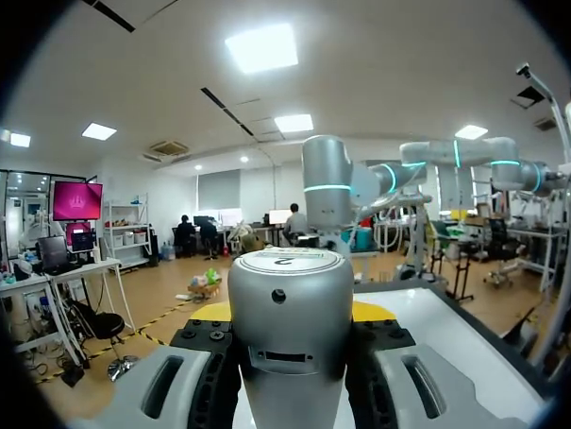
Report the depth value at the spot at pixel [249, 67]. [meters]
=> 1.634 m
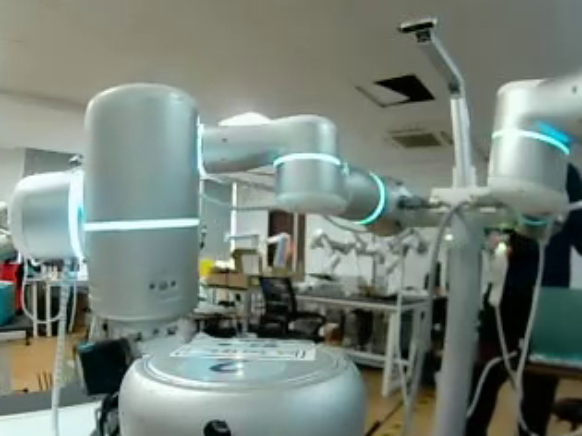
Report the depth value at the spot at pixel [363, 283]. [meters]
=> 3.595 m
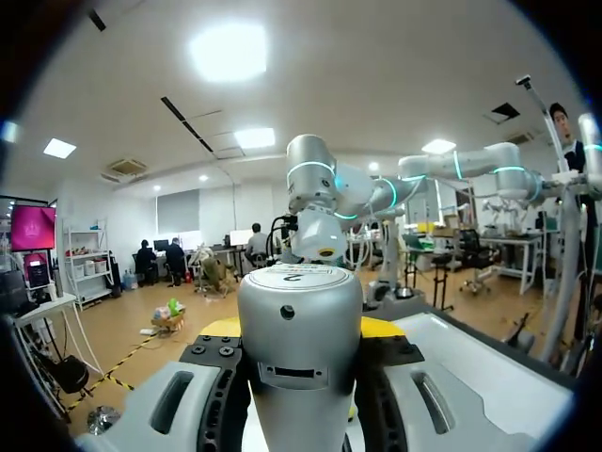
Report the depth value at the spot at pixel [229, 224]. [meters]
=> 4.707 m
